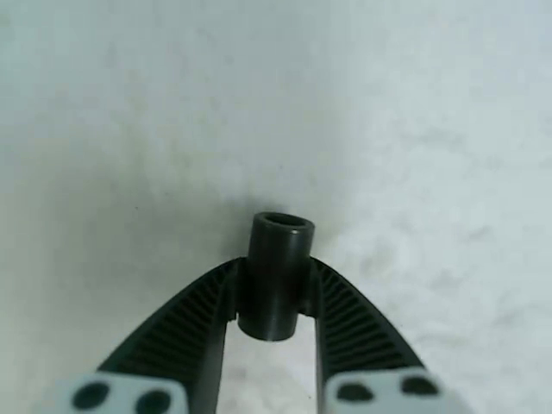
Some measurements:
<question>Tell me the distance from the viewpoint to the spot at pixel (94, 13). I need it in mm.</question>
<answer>approximately 110 millimetres</answer>
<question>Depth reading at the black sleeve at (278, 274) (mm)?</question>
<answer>approximately 114 millimetres</answer>
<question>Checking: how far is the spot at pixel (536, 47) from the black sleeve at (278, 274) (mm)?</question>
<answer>approximately 98 millimetres</answer>
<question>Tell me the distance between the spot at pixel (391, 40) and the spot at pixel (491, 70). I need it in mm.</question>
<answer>approximately 30 millimetres</answer>
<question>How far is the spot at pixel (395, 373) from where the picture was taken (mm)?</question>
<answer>approximately 79 millimetres</answer>
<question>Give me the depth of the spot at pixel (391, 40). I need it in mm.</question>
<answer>approximately 111 millimetres</answer>
